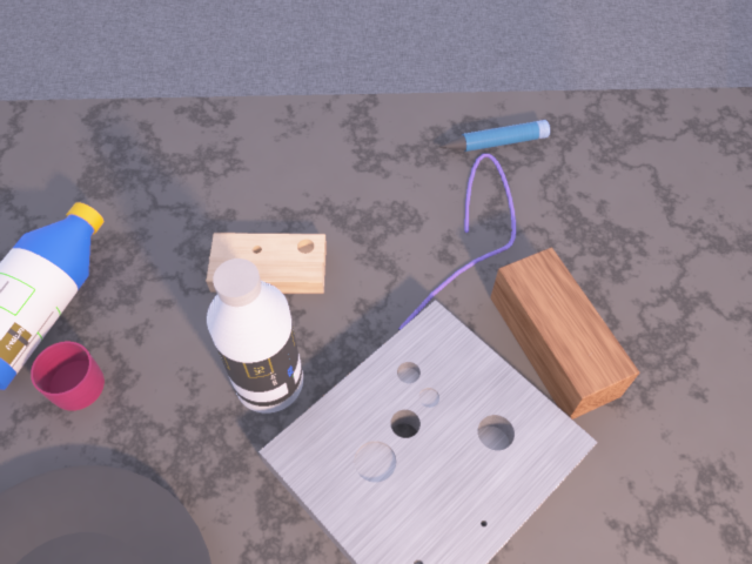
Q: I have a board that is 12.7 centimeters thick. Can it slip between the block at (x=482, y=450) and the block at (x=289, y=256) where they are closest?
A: No
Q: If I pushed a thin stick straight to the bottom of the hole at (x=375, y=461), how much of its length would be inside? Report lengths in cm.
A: 0.5
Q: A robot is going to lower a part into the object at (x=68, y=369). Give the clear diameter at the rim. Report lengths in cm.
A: 4.5
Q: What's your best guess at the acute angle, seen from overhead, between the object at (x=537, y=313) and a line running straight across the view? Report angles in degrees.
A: 65
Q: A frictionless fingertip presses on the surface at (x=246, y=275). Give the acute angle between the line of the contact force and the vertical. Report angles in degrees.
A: 0
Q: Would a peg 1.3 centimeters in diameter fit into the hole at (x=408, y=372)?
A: Yes
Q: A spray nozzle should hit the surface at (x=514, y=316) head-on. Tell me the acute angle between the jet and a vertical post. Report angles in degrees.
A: 90
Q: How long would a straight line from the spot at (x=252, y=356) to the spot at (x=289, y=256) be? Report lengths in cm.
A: 17.0
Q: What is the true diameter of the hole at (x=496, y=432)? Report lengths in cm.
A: 2.9
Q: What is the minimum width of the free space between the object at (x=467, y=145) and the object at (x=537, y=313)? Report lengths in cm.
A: 16.0
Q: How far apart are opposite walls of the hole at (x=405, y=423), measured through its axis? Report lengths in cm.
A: 2.4
